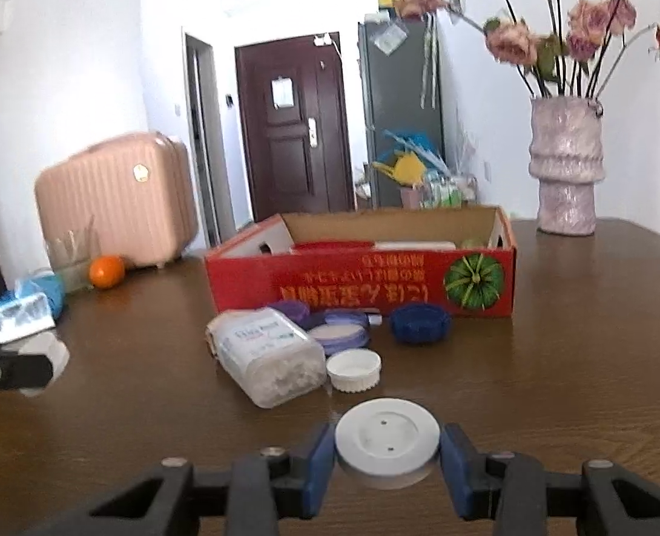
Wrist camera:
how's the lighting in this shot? Bright, a bit washed out at the back
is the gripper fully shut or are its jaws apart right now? Jaws apart, around a white lid
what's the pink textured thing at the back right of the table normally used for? It's a vase, used for holding flowers.
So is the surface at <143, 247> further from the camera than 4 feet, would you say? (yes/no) no
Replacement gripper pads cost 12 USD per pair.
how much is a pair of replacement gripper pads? A pair of replacement gripper pads costs 12 USD.
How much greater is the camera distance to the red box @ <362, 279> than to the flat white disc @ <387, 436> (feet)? The depth of the red box @ <362, 279> exceeds that of the flat white disc @ <387, 436> by 1.0 feet.
